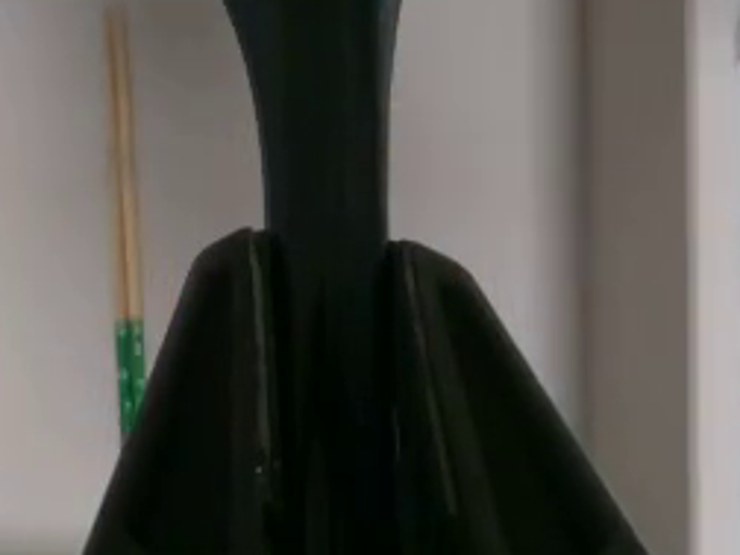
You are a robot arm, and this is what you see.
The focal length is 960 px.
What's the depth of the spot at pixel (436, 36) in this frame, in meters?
0.466 m
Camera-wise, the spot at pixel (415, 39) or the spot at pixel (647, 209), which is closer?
the spot at pixel (647, 209)
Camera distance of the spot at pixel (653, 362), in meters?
0.371 m
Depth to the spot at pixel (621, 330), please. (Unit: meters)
0.410 m
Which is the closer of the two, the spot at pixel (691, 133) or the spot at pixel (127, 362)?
the spot at pixel (691, 133)
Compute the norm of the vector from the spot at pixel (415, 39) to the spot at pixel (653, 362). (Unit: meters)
0.192 m
